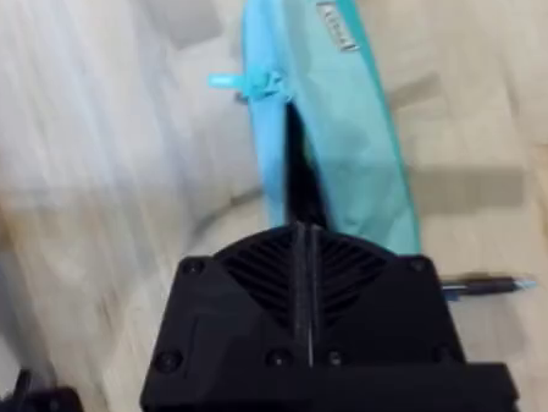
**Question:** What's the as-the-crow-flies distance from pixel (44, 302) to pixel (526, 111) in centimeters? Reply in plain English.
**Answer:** Going straight from pixel (44, 302) to pixel (526, 111) covers 39.3 centimetres.

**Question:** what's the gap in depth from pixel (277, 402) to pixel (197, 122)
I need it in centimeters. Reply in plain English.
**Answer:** Relative to pixel (277, 402), pixel (197, 122) is further back by 23.0 centimetres.

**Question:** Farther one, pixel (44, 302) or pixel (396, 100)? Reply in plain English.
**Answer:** In terms of distance to the camera, between pixel (44, 302) and pixel (396, 100) the larger belongs to pixel (44, 302).

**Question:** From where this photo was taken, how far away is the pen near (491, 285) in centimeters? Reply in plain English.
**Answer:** The distance between the lens and the pen near (491, 285) is 30.8 centimetres.

